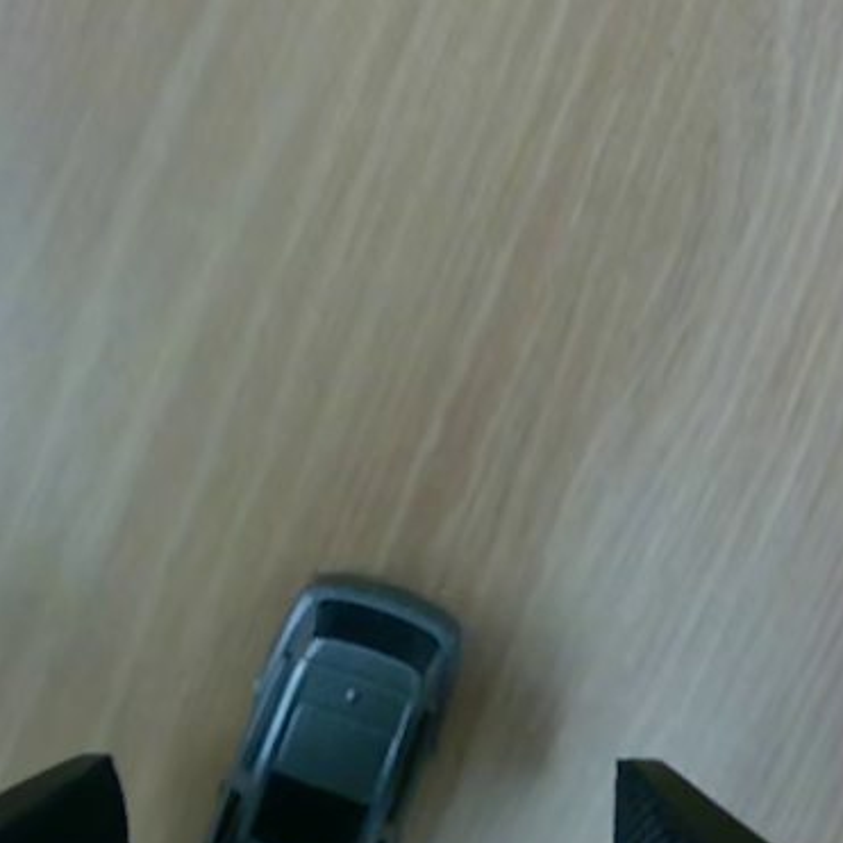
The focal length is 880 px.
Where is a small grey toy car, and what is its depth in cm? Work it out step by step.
Pixel: (310, 798)
Edges: (227, 778), (393, 835)
Span in pixels = √((393 − 227)² + (835 − 778)²) = 176 px
Physical span ≈ 2.5 cm
Depth = focal length × physical span / span in pixels = 880 × 2.5 / 176 = 12.5 cm
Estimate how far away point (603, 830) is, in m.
0.146
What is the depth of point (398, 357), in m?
0.135
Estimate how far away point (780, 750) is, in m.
0.149
